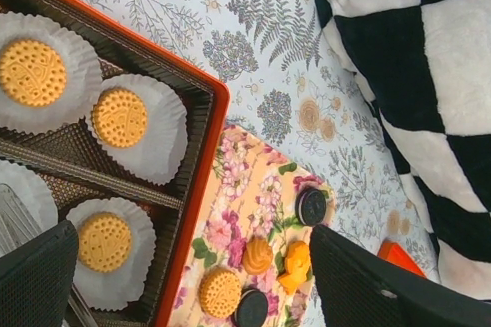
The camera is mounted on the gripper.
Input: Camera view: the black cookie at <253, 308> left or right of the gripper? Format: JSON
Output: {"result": "right"}
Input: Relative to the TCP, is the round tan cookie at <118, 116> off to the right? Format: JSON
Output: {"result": false}
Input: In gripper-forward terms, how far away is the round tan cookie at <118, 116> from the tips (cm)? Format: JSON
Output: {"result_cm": 18.1}
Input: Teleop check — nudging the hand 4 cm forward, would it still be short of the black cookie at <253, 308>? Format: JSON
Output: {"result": true}
